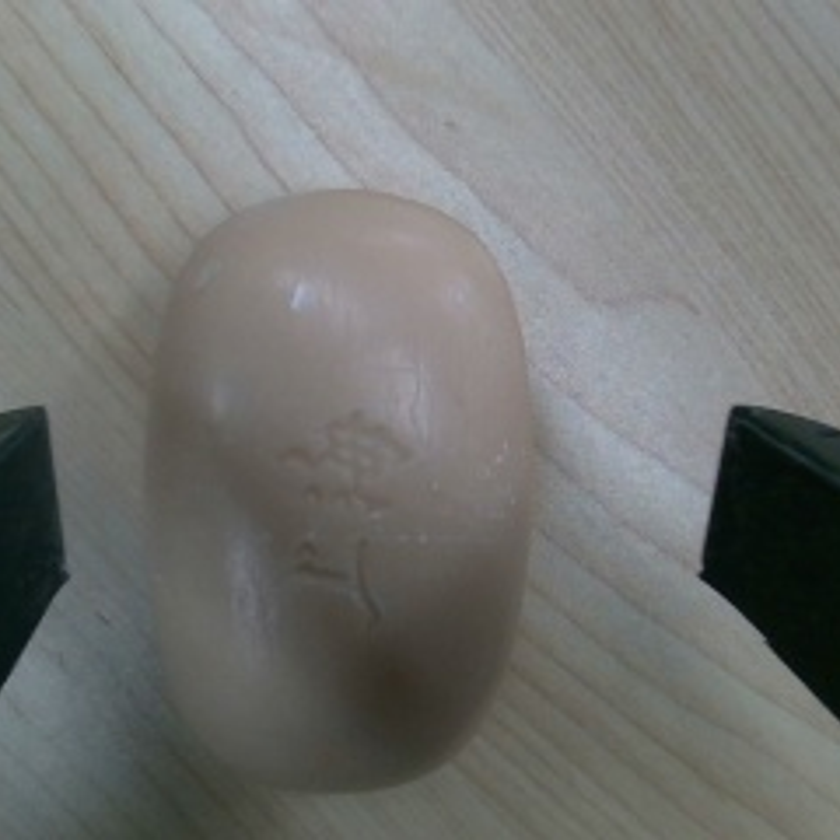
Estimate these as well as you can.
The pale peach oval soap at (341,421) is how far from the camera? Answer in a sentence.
It's roughly 10.3 centimetres from the lens.
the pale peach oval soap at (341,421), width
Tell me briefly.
Best guess: 5.5 centimetres.
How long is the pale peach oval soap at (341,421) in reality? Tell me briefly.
Roughly 8.8 centimetres.
